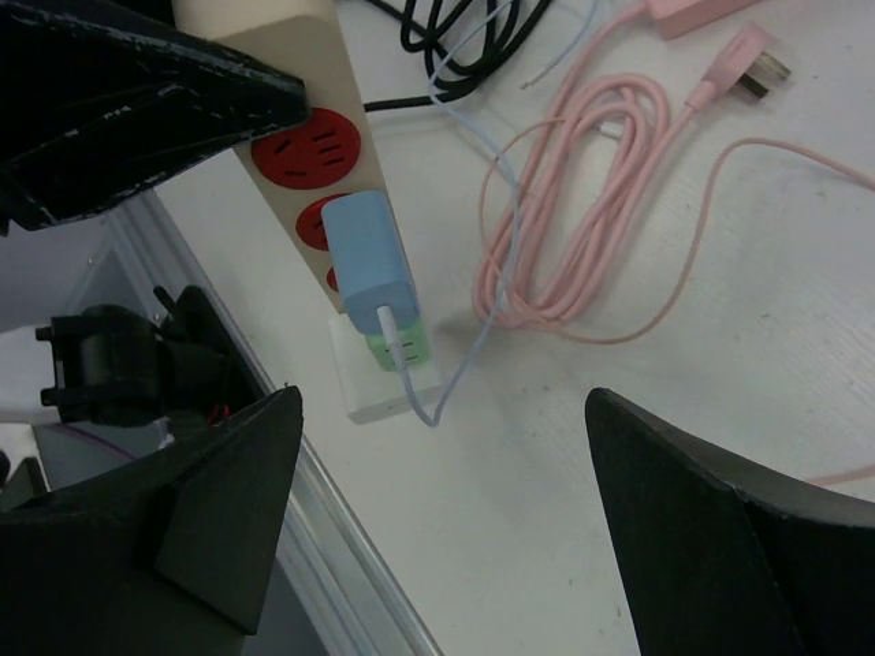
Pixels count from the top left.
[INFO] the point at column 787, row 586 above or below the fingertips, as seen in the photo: below
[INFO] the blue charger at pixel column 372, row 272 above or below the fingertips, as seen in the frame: above
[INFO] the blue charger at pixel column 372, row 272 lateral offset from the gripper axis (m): 0.03 to the left
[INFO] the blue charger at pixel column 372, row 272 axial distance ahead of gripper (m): 0.06
